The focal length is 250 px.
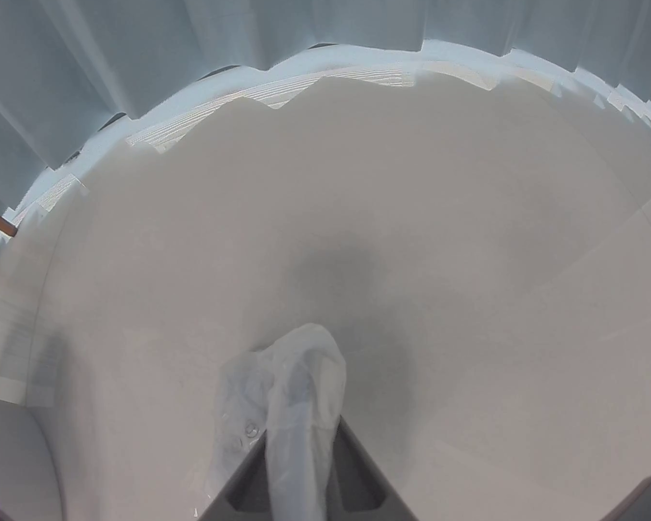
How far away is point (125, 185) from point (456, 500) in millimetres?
482

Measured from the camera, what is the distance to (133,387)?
150mm

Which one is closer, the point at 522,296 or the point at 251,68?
the point at 522,296

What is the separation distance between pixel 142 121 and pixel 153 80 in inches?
2.89

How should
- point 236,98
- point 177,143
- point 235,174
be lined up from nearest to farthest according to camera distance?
point 235,174 < point 177,143 < point 236,98

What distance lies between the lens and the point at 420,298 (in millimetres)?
166

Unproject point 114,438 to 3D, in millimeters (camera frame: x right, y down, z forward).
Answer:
(-171, 141, 128)

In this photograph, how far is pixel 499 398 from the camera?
12.7cm

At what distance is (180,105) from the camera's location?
1.194ft

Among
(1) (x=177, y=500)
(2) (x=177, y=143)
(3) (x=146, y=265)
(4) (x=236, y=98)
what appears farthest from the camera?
(4) (x=236, y=98)

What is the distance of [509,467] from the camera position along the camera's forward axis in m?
0.10

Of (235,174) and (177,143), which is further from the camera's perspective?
(177,143)

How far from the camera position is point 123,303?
0.19m

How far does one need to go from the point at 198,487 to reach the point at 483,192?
0.33m

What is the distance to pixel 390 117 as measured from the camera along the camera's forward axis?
275 millimetres

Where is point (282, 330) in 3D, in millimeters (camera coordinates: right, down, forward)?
(-29, 47, 164)

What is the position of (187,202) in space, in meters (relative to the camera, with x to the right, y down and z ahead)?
(-0.145, -0.064, 0.242)

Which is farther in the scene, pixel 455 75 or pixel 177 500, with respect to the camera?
pixel 455 75

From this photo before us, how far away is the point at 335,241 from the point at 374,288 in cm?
4.9

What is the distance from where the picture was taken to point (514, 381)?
13.1 cm

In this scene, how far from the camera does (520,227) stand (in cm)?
18.6

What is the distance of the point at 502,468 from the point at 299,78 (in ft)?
1.70

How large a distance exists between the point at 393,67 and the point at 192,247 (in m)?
0.41
